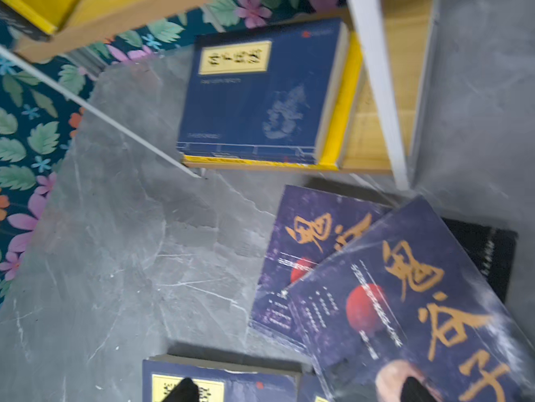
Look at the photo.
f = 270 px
Q1. Is the navy book at [263, 90] within 0.6 m of the gripper fingertips along a straight line? Return a boolean.
A1. True

Q2. in the photo, which way should the gripper shift sideways to get out of the way of the yellow book at [333, 153]?
A2. Left

Q3. Would the fingertips undershoot the level of the yellow book at [333, 153] were the gripper moved 0.1 m forward along its axis? Return a boolean.
A3. True

Q4. In the camera frame, which vertical direction should the end effector take to move away from the yellow book at [333, 153]: up or down?
A4. Down

